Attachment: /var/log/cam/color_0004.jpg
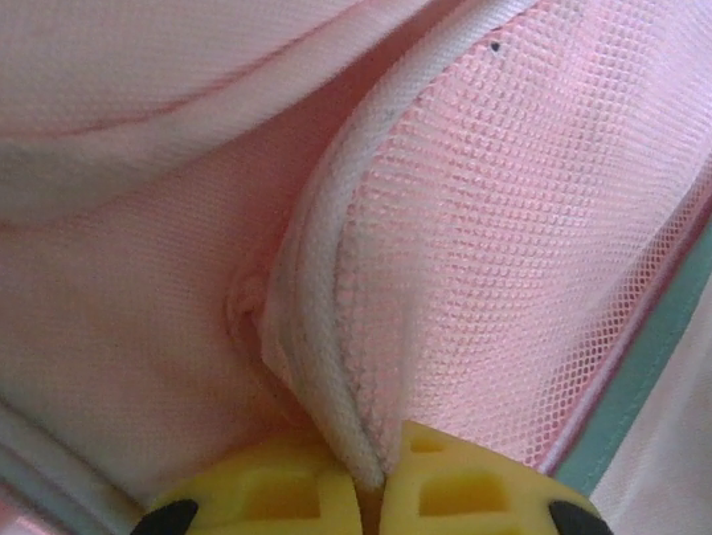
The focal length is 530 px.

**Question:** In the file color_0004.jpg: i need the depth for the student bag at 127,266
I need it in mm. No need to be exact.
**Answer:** 80

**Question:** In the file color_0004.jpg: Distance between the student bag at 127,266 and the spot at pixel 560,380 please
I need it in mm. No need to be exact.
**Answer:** 100

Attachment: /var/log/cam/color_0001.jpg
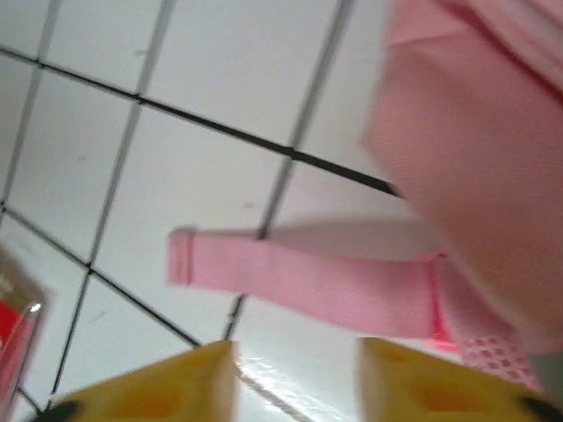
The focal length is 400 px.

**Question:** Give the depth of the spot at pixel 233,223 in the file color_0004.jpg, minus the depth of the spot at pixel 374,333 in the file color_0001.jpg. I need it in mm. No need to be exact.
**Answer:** -60

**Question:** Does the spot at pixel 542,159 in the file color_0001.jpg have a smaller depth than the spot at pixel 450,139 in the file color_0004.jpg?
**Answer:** nope

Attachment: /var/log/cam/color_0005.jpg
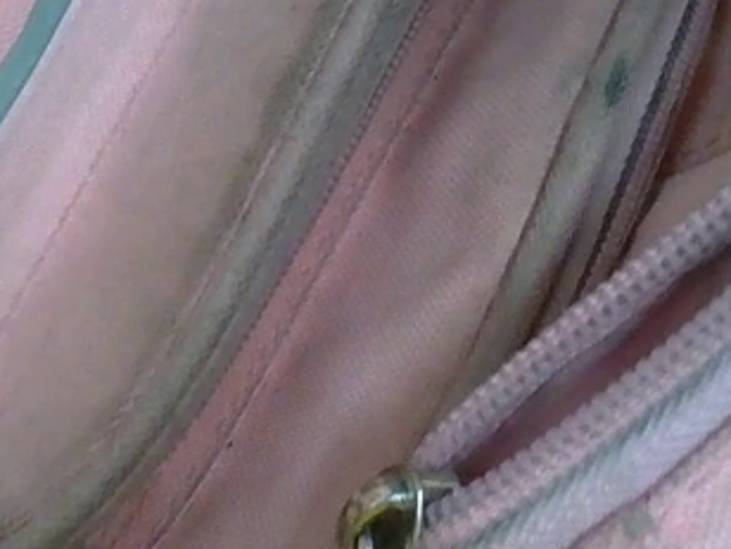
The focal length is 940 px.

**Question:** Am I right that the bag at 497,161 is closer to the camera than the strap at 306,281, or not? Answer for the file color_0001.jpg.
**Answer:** yep

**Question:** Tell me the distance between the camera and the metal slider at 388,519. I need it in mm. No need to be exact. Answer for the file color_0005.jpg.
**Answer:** 85

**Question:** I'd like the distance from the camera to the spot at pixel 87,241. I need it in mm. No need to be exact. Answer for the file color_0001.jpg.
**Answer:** 227

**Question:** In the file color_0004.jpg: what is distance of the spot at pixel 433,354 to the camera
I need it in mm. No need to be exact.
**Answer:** 93

